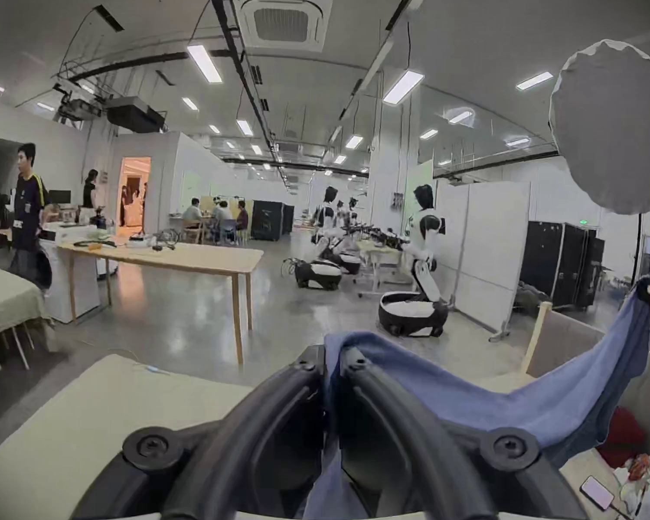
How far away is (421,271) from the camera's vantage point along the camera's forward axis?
2360 mm

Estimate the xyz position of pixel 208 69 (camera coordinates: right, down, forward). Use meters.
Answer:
(-1.926, -3.036, 2.883)

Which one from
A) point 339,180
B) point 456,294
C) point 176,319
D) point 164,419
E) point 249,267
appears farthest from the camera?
point 339,180

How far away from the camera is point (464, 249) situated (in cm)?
297.4

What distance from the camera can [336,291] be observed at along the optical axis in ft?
12.183

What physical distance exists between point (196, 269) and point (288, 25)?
8.813 feet

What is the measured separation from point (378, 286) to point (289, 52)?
5752 mm

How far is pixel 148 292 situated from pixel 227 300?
107.8cm

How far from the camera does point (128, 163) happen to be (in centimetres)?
518.2

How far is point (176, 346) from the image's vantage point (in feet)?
5.599

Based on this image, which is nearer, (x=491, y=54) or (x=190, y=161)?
(x=491, y=54)

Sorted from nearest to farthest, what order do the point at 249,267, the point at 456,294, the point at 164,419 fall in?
the point at 164,419
the point at 249,267
the point at 456,294

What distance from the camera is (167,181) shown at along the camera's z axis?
536.0cm

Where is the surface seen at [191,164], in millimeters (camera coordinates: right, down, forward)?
(-3819, -2639, 5992)

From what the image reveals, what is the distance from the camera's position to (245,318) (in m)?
2.475

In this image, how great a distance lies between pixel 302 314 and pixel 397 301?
1074 mm

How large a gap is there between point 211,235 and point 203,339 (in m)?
4.560

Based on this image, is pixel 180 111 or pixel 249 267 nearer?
pixel 249 267

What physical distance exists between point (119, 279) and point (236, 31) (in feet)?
13.314

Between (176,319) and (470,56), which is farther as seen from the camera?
(470,56)

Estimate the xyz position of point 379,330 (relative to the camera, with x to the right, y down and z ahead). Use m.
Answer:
(0.563, 0.742, 2.468)

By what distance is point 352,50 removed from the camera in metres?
4.218

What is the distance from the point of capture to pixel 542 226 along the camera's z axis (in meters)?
2.967
